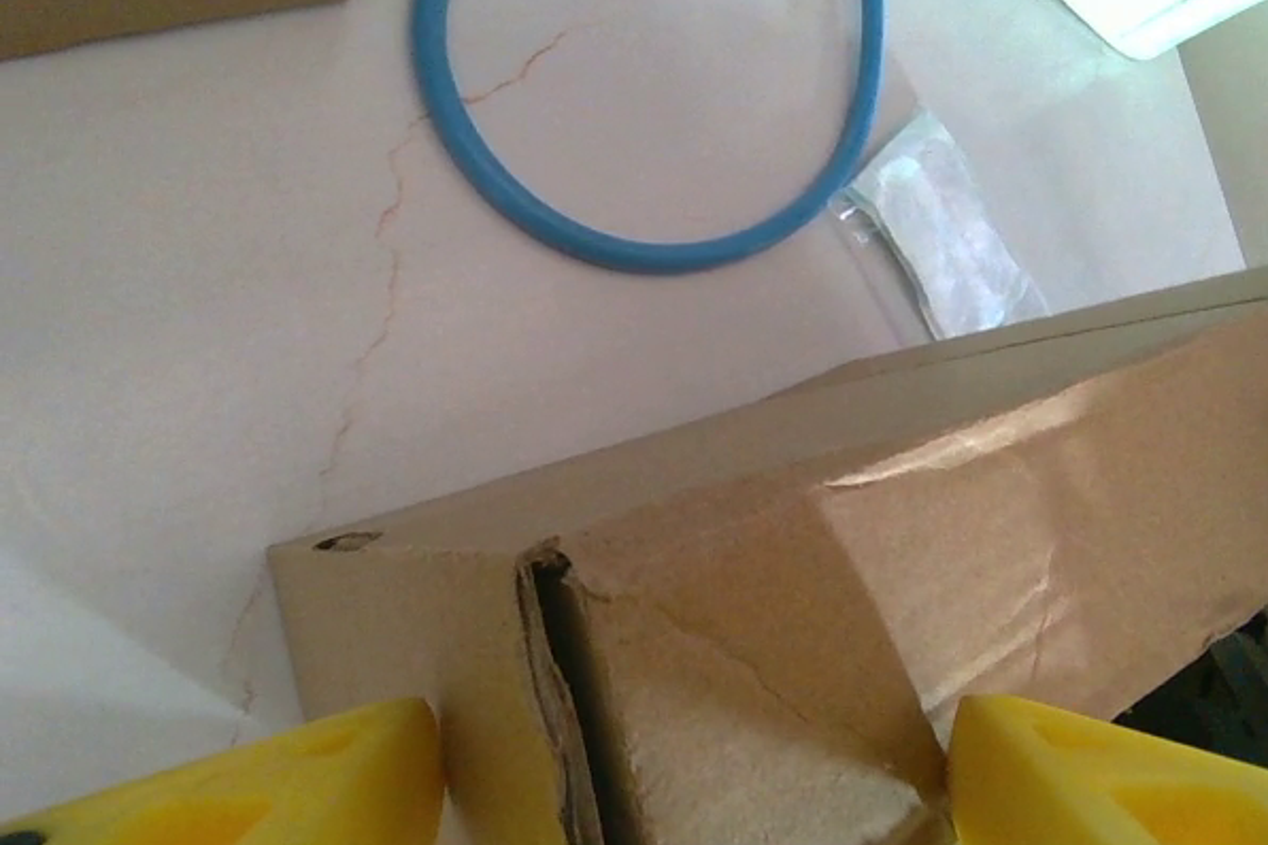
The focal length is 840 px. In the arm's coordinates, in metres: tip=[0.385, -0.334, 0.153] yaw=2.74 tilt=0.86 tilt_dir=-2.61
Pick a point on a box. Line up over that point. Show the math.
Box: pixel (696, 643)
Where the gripper would land: (695, 740)
Offset right in the picture ~ -0.008 m
Offset up in the picture ~ 0.011 m
Picture right, in the arm's axes = (cos(yaw), sin(yaw)) = (cos(2.74), sin(2.74)) = (-0.920, 0.391)
Picture up, in the arm's axes = (-sin(yaw), cos(yaw)) = (-0.391, -0.920)
Move = offset right * picture right + offset up * picture up = -0.008 * (-0.920, 0.391) + 0.011 * (-0.391, -0.920) = (0.003, -0.013) m
New position = tip + move = (0.385, -0.334) + (0.003, -0.013) = (0.388, -0.347) m
Length of the move = sqrt(0.003**2 + (-0.013)**2) = 0.013 m
Lined up to begin with (within 0.02 m)? 0.013 < 0.02, so yes
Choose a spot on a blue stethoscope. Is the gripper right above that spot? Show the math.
Blue stethoscope: pixel (428, 52)
Where the gripper would land: (695, 740)
Offset right in the picture ~ -0.002 m
Offset up in the picture ~ 0.159 m
Picture right, in the arm's axes = (cos(yaw), sin(yaw)) = (cos(2.74), sin(2.74)) = (-0.920, 0.391)
Picture up, in the arm's axes = (-sin(yaw), cos(yaw)) = (-0.391, -0.920)
Move = offset right * picture right + offset up * picture up = -0.002 * (-0.920, 0.391) + 0.159 * (-0.391, -0.920) = (-0.060, -0.147) m
New position = tip + move = (0.385, -0.334) + (-0.060, -0.147) = (0.325, -0.481) m
Length of the move = sqrt((-0.060)**2 + (-0.147)**2) = 0.159 m
Lined up (within 0.02 m)? 0.159 >= 0.02, so no
